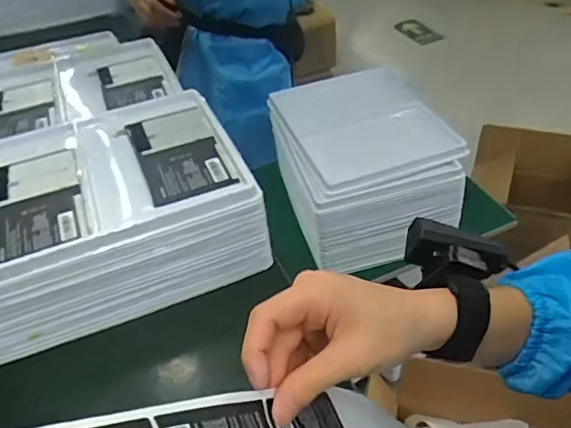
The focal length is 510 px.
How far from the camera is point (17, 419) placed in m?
0.523

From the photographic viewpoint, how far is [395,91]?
1.055m

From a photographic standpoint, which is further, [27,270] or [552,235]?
[552,235]

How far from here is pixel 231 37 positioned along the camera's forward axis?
110.5 cm

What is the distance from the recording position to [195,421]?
24.5 centimetres

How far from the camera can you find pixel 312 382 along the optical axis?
0.302 metres

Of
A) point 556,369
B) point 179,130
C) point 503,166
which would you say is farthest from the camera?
point 503,166

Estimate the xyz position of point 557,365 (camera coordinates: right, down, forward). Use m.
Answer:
(0.192, 0.107, 0.354)

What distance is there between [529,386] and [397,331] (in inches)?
4.97

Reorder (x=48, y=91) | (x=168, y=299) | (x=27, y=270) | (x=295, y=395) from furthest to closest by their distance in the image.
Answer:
(x=48, y=91) → (x=168, y=299) → (x=27, y=270) → (x=295, y=395)

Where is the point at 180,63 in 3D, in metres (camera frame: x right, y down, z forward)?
(-0.218, -0.311, 1.089)

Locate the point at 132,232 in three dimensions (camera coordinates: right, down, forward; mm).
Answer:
(-147, 18, 497)

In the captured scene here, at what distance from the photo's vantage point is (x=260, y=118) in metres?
1.117

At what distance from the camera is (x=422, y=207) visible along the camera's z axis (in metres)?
0.803

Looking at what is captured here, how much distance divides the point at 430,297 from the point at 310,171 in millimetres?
461

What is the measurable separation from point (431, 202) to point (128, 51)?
0.533m

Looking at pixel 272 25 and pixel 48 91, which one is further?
pixel 272 25

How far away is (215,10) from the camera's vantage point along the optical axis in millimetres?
1098

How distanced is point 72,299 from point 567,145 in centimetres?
132.5

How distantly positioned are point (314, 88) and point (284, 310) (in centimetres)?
78.0

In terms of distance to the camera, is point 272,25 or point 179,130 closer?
point 179,130

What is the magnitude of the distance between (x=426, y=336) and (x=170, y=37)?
0.889 meters

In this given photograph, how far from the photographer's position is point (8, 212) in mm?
530
